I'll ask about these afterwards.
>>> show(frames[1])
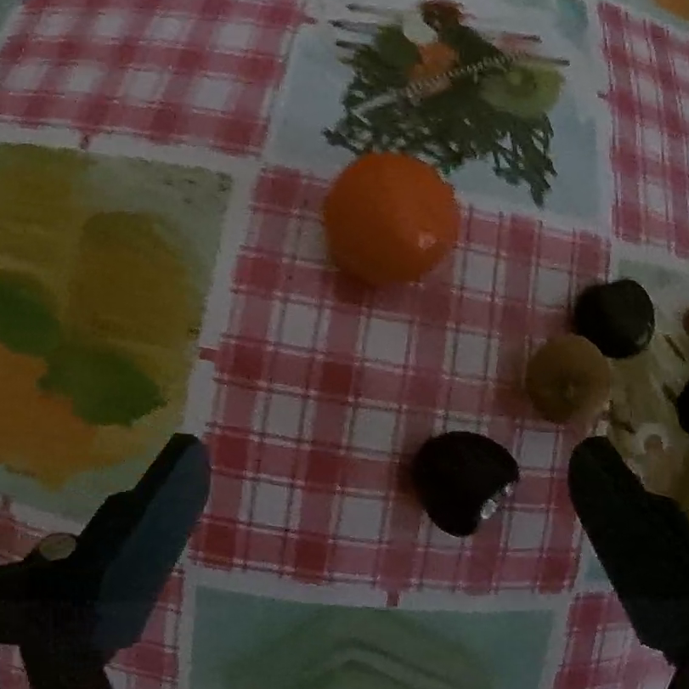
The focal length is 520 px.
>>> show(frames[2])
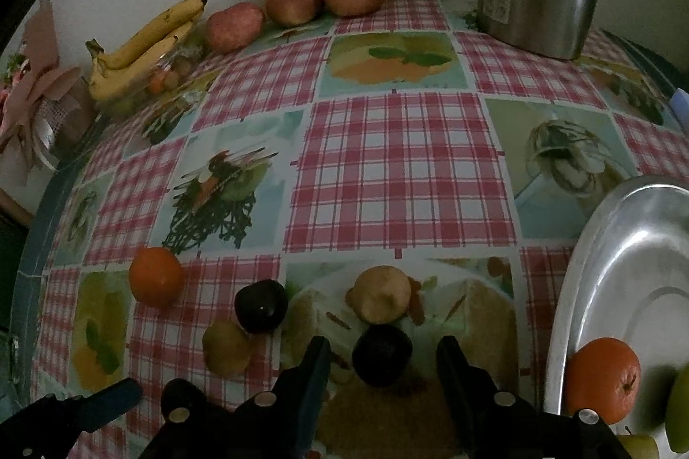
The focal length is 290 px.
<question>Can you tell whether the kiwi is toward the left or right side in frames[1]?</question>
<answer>Right</answer>
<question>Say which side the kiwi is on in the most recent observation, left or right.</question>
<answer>Left</answer>
